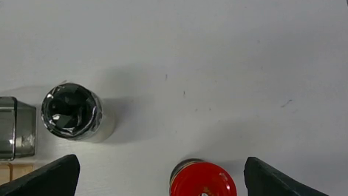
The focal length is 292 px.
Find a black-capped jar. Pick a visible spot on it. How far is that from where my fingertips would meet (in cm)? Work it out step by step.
Where the fingertips would meet: pixel (160, 162), depth ≈ 14.9 cm
Black-capped jar: pixel (71, 111), depth ≈ 31.0 cm
Ahead = object depth - fingertip depth = 31.0 - 14.9 = 16.1 cm
Right of the fingertips ≈ -10.0 cm
Down from the fingertips ≈ -3.5 cm
Straight-line distance = √(ahead² + right² + down²) = √(16.1² + (-10.0)² + (-3.5)²) = 19.3 cm
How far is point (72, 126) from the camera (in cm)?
31.0
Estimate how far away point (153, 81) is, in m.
0.43
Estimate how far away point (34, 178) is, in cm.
10.9
